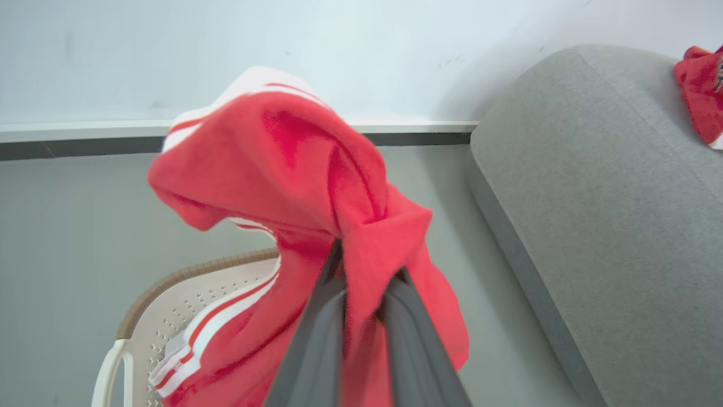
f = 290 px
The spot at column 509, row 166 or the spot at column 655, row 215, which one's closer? The spot at column 655, row 215.
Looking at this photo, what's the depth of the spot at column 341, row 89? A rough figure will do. 526 mm.
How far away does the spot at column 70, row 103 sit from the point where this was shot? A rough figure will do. 404 mm.
